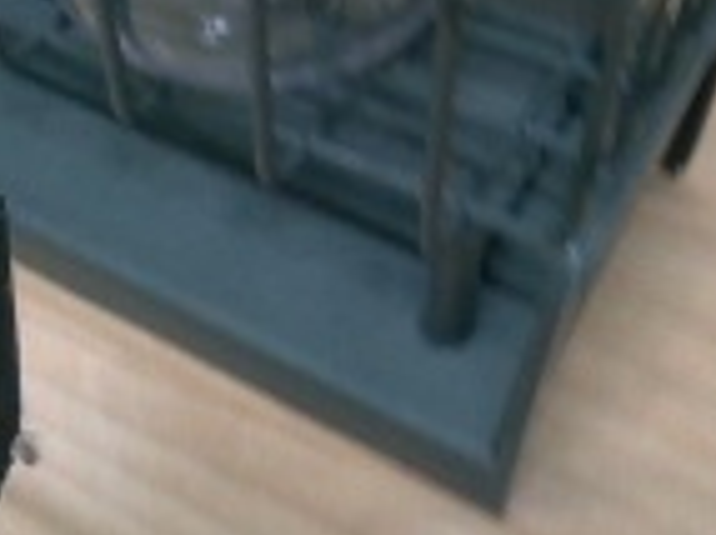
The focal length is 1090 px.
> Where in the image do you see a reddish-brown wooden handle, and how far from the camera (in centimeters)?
I can't spot any reddish-brown wooden handle.
> How much distance separates the camera from the basket at (277, 272)?
Depth: 18.9 centimetres.
